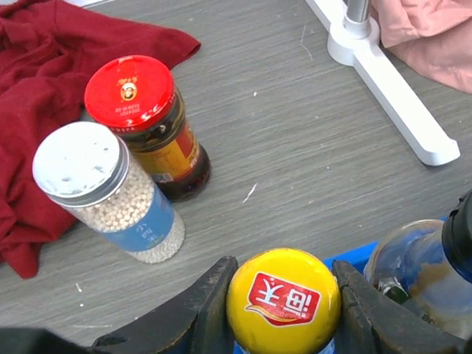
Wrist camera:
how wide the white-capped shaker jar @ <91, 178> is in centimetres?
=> The span of the white-capped shaker jar @ <91, 178> from edge to edge is 5.6 cm.
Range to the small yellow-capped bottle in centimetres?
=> The z-distance from the camera to the small yellow-capped bottle is 11.3 cm.
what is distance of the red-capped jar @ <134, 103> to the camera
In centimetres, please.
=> Along the camera's viewing axis, the red-capped jar @ <134, 103> is 28.1 cm out.
